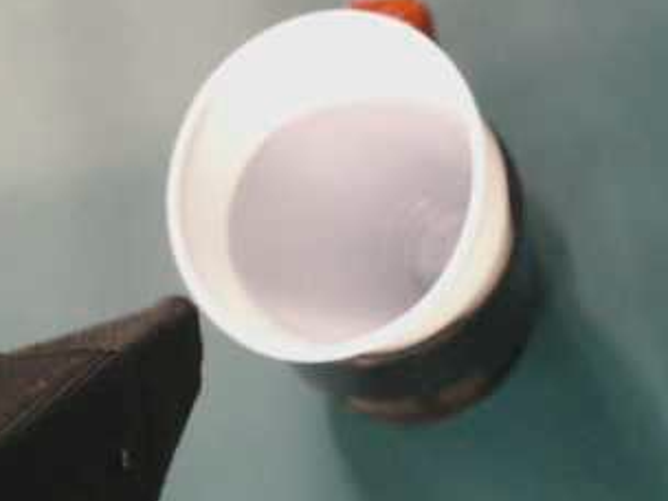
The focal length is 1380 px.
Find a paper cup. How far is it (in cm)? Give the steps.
Location: (339, 212)
Edge pixels: (250, 40), (448, 413)
Size in pixels = √((448 − 250)² + (413 − 40)²) = 422 px
True size ≈ 10.9 cm
Distance from the camera = focal length × true size ÷ size in pixels = 1380 × 10.9 ÷ 422 = 35.6 cm
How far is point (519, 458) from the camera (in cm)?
36.4
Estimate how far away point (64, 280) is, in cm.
39.7
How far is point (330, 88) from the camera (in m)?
0.330
